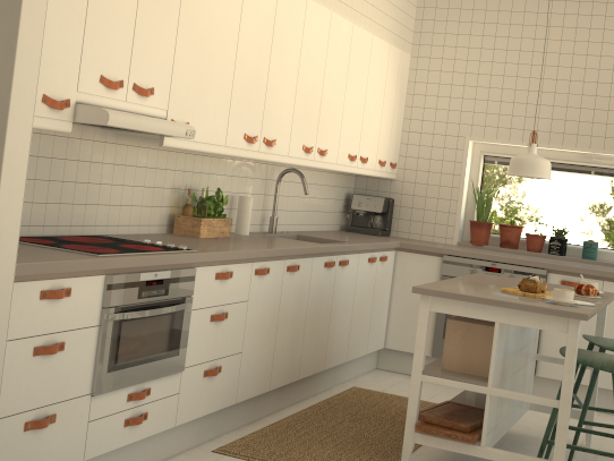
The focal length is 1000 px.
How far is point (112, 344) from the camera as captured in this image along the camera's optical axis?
3.81 m

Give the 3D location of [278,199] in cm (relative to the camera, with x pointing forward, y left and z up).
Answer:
(627, 18, 19)

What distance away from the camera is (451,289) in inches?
188

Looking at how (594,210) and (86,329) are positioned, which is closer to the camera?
(86,329)

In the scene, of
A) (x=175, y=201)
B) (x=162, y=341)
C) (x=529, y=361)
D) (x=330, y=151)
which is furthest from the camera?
(x=330, y=151)

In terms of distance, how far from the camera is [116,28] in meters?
3.95

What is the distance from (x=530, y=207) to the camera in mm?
7518

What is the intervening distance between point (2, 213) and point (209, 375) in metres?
1.79

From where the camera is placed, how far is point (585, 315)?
4.40 meters

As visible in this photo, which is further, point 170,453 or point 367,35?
point 367,35

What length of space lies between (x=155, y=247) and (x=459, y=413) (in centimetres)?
172

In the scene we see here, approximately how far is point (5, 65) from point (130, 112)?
3.77 feet

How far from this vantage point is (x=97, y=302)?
12.1 feet

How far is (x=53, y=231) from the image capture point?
4.31 metres

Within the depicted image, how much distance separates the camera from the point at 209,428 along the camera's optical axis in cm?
484

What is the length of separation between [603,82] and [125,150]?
3.88m

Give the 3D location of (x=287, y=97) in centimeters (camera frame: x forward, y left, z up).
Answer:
(559, 11, 74)

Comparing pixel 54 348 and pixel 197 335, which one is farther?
pixel 197 335

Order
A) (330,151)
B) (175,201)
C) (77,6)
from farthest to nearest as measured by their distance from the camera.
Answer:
(330,151)
(175,201)
(77,6)

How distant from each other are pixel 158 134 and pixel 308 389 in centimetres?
240

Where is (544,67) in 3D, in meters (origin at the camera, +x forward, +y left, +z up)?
(7.29, -1.73, 1.19)

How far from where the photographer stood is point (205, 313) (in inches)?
178

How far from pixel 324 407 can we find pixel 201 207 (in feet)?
4.78
